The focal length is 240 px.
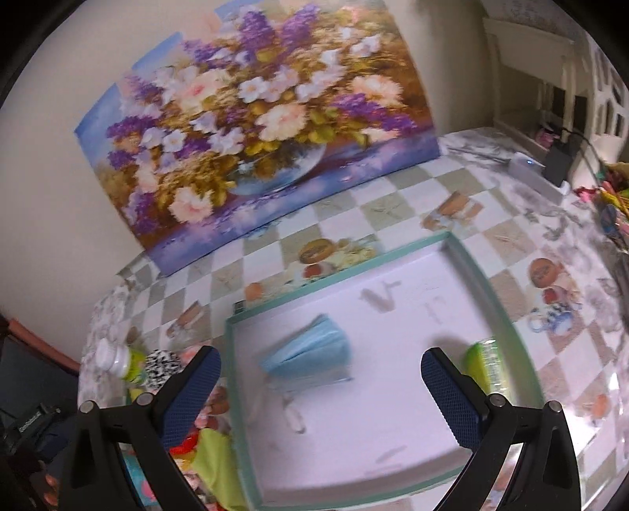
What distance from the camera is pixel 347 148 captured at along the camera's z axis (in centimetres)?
33.7

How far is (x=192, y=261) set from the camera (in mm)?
421

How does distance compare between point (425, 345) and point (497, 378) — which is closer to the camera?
point (497, 378)

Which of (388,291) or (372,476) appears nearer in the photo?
(372,476)

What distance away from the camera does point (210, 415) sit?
251 millimetres

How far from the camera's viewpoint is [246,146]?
0.317 m

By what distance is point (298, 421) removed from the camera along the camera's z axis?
21.7 centimetres

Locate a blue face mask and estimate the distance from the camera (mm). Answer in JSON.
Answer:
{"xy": [310, 349], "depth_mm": 227}

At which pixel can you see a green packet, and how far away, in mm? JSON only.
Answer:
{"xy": [490, 365], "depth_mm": 145}

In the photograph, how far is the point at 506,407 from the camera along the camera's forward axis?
0.177 feet

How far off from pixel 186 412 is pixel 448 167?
0.438 m

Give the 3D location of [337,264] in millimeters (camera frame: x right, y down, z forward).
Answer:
(23, -16, 308)

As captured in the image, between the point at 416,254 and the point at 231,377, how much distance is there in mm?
256

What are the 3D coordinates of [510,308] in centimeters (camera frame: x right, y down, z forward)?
(20.9, 3.4, 20.1)

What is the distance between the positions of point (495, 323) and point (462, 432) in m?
0.185

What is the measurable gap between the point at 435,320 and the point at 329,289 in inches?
4.87

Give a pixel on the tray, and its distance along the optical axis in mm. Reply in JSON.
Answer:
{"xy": [393, 259], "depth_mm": 263}

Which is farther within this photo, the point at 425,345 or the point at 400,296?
the point at 400,296

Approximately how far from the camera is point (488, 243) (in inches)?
9.73

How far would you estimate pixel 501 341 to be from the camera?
0.184m
